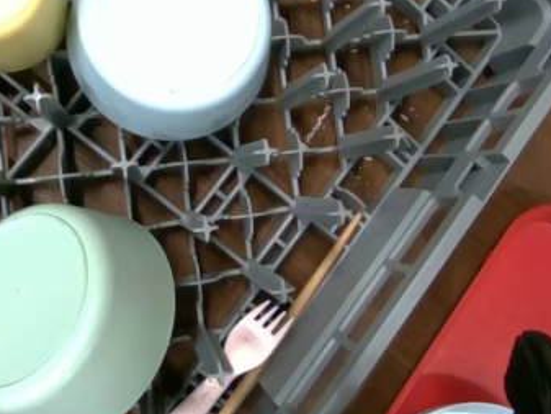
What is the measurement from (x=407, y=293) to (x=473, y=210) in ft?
0.19

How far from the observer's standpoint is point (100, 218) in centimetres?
26.2

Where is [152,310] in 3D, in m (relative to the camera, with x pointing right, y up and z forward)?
(-0.058, -0.048, 0.251)

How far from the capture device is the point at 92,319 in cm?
22.7

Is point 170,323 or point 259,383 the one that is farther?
point 259,383

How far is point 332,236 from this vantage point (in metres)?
0.37

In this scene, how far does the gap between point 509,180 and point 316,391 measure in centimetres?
23.2

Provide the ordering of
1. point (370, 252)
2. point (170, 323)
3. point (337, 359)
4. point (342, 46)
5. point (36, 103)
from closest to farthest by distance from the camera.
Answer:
point (170, 323) < point (36, 103) < point (337, 359) < point (370, 252) < point (342, 46)

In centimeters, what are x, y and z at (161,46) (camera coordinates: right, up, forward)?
(-5.8, 8.0, 25.9)

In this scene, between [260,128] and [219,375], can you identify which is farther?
[260,128]

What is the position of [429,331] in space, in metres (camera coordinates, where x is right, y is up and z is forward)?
(0.113, -0.092, 0.406)

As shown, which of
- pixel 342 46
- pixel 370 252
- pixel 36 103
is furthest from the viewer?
pixel 342 46

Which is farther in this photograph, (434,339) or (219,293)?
(434,339)

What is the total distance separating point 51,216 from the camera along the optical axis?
0.25 meters

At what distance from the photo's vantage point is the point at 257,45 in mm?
271

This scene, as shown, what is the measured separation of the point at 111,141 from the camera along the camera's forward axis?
0.34 meters

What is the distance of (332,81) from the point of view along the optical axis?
14.13 inches

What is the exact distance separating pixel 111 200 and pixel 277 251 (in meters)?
0.12

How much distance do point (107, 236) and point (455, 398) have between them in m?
0.30

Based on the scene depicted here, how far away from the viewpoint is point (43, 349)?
0.748 ft

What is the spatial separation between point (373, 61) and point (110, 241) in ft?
0.76

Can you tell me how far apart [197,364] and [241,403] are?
39 mm

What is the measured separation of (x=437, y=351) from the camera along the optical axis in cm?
40.6
